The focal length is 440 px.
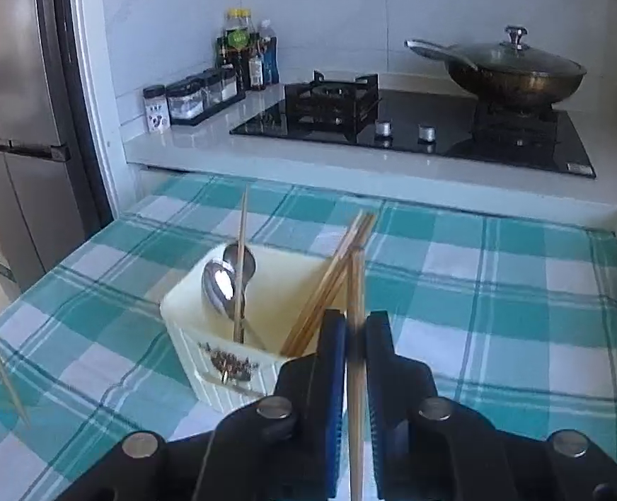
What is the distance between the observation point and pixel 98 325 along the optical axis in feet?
1.74

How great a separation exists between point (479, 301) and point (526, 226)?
0.20 meters

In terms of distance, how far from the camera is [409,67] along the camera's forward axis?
1.14 m

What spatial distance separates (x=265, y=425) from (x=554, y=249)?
63.4 centimetres

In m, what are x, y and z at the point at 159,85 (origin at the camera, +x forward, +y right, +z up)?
(0.913, -0.352, 0.369)

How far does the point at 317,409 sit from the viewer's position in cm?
8.1

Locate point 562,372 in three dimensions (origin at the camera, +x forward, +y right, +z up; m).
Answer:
(0.408, 0.274, -0.142)

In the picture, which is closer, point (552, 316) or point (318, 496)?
point (318, 496)

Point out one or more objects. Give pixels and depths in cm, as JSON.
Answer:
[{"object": "cream utensil holder", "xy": [247, 353], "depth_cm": 33.3}, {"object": "lidded wok", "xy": [516, 73], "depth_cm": 68.5}, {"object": "fridge", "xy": [5, 36], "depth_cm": 86.6}]

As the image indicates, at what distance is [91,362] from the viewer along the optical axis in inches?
18.78

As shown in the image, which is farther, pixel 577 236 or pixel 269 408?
pixel 577 236

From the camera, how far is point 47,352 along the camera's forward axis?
48.7cm

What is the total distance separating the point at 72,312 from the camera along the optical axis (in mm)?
550

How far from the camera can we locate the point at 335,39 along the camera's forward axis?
3.856 feet

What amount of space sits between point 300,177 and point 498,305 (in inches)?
16.93

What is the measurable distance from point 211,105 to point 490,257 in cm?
79.2

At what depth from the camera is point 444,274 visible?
0.57 meters

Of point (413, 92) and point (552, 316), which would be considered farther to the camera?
point (413, 92)
